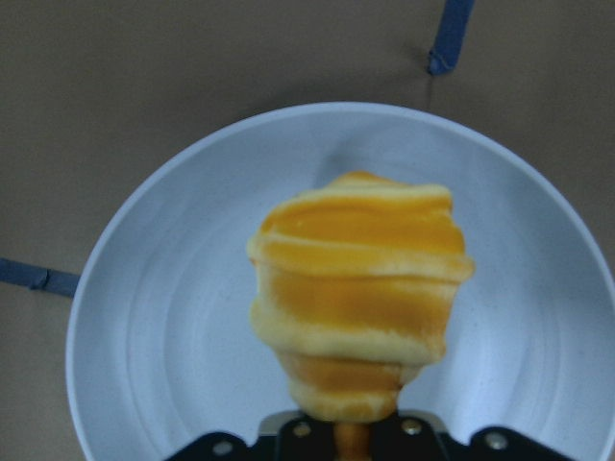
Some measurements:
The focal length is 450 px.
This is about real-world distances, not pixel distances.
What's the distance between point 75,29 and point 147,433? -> Going straight from point 75,29 to point 147,433 covers 16.0cm.
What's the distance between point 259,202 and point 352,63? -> Going straight from point 259,202 to point 352,63 covers 6.2cm.
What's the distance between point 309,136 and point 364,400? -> Going straight from point 309,136 to point 364,400 covers 8.7cm.
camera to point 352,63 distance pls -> The z-distance from the camera to point 352,63 is 16.7cm.
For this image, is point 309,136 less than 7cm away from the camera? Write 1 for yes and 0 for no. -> 0
